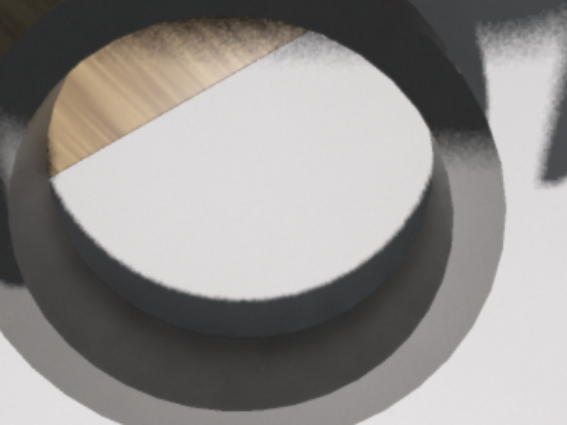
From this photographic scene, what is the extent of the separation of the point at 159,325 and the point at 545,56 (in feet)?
0.311

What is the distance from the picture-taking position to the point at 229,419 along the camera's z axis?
0.164 m

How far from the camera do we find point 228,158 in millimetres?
165

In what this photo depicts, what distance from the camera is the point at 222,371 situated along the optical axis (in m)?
0.173

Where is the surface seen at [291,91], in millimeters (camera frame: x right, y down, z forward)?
(2, -23, 159)

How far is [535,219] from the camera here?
17.0 centimetres

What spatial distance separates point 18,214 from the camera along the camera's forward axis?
0.151 meters

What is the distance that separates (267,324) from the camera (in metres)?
0.183

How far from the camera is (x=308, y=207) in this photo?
170 millimetres

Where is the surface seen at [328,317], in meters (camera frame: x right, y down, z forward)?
(0.010, 0.022, 0.182)

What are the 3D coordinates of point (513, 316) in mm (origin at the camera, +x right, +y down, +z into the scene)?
(49, 22, 181)

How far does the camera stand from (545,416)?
0.193 metres

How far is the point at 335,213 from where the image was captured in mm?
170
